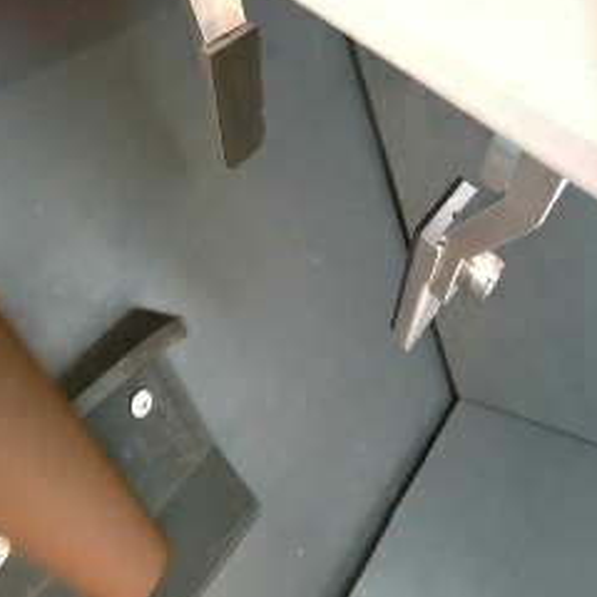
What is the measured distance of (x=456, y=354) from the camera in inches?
14.25

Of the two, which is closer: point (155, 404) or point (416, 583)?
point (155, 404)

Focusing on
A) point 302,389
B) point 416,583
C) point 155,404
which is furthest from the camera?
point 416,583

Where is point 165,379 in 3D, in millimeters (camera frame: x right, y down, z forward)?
(-74, 34, 215)

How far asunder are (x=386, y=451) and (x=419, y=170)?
0.587 feet

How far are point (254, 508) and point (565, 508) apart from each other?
29.3 cm

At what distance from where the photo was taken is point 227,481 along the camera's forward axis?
22.3 centimetres

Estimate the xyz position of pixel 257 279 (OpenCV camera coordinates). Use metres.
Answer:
(-0.027, -0.009, 0.256)

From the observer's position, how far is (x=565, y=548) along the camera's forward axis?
32.5 cm

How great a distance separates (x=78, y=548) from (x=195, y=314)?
0.369 feet

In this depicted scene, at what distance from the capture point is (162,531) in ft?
0.689

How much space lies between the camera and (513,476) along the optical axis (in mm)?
348

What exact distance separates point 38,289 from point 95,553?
0.099 metres

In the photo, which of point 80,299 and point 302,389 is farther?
point 302,389

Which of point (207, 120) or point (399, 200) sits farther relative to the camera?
point (399, 200)

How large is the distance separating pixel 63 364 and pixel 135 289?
1.75 inches

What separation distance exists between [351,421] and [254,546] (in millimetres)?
101

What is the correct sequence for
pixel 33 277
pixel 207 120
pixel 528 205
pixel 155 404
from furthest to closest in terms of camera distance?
pixel 207 120, pixel 155 404, pixel 33 277, pixel 528 205

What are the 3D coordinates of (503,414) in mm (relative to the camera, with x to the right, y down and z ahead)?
(200, 84, 375)

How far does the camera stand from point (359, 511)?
316 mm

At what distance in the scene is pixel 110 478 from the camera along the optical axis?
14.8 cm

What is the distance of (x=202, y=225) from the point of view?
234mm

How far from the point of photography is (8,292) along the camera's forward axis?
0.180 meters
